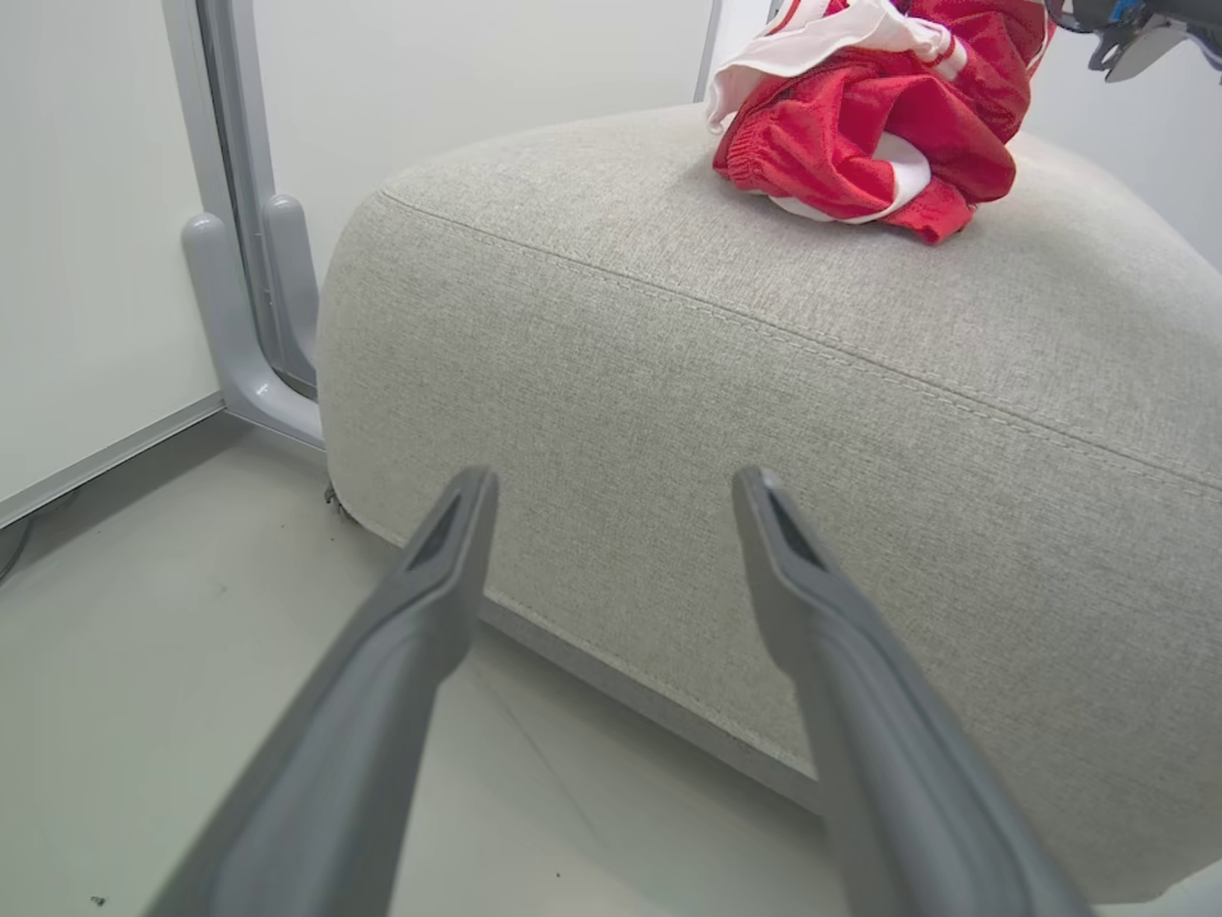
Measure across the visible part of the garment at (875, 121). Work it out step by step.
Actual size ≈ 15.7 cm
Edge pixels: (709, 121), (1020, 121)
Size in pixels = 1020 − 709 = 311 px
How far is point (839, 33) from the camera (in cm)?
28.2
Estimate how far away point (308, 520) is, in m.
0.575
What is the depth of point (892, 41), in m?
0.285
